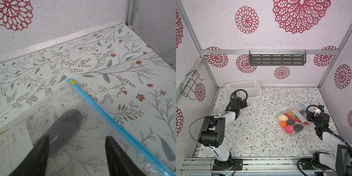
1. Give the depth of the zip-top bag seen at [67, 97] relative to the camera. In centimeters, please.
25.8
2. Find the depth of pixel [74, 131]. In centimeters, please.
20.6
3. I want to know how far the yellow slider seen at [72, 82] is from the camera. In centimeters, please.
26.8
